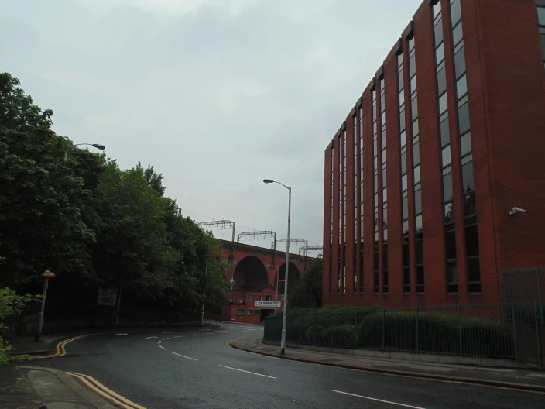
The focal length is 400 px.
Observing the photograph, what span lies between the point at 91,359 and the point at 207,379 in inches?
287

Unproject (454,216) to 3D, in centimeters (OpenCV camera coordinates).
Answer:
(973, 64, 2157)

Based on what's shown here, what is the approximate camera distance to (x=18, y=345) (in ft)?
64.8

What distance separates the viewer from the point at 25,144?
18869 millimetres

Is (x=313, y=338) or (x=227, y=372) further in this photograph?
(x=313, y=338)

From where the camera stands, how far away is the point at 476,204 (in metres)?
19.8

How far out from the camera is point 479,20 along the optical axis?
20.6 meters

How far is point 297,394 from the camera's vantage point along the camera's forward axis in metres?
9.57

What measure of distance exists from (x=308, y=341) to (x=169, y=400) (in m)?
16.7

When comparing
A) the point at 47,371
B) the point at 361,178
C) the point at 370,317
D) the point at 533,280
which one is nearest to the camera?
the point at 47,371

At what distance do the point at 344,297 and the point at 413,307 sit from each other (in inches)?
778

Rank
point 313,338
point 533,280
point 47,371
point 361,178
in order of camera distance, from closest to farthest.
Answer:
point 47,371, point 533,280, point 313,338, point 361,178

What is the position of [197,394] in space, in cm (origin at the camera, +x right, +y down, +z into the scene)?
(-174, 442, 933)

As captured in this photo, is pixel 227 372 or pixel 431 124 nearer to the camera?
pixel 227 372

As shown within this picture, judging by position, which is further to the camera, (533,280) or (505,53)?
(505,53)

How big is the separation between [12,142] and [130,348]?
1164 centimetres

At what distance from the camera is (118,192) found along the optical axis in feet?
114

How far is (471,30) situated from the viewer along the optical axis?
21.3m

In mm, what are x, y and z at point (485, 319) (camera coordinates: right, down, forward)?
(8239, 4442, 15564)

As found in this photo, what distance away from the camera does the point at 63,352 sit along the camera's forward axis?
18.6 metres

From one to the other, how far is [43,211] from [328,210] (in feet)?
106

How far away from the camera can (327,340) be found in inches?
885

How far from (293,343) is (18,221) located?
17.2 m
